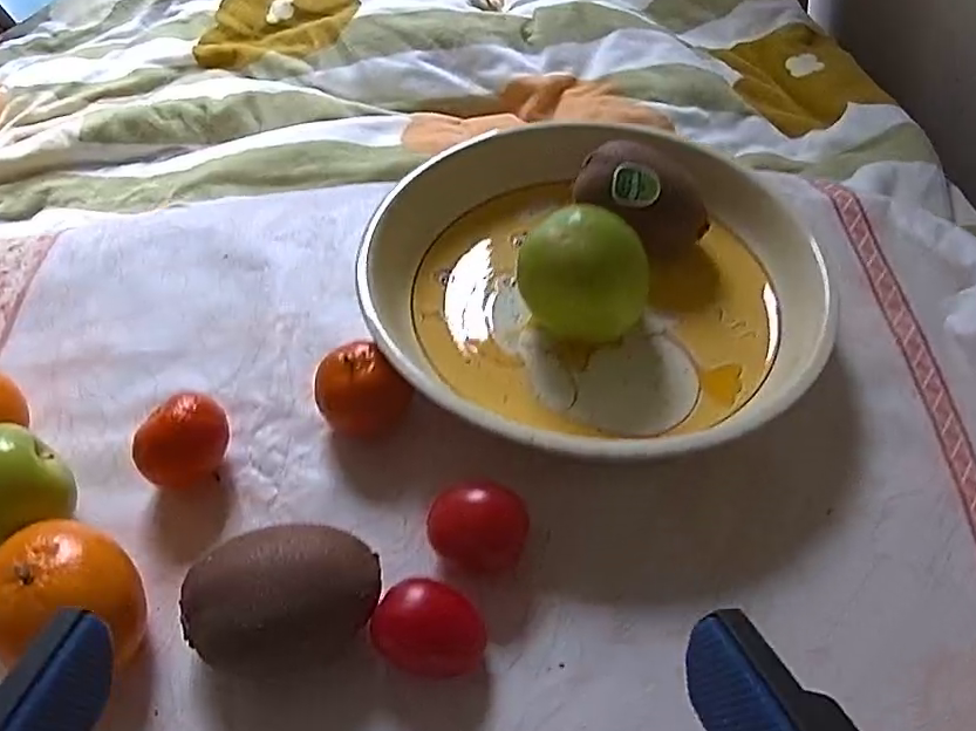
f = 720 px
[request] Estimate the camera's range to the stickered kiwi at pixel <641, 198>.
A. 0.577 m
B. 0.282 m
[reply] B
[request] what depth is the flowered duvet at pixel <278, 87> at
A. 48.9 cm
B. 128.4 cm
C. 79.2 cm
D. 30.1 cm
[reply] C
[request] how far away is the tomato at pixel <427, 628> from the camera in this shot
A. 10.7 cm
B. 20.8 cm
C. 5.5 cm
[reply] B
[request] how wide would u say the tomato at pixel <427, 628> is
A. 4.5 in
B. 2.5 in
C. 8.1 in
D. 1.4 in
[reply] D
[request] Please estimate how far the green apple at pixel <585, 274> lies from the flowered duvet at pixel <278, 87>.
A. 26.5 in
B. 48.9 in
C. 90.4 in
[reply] A
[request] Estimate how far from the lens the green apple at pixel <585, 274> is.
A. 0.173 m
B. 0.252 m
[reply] B
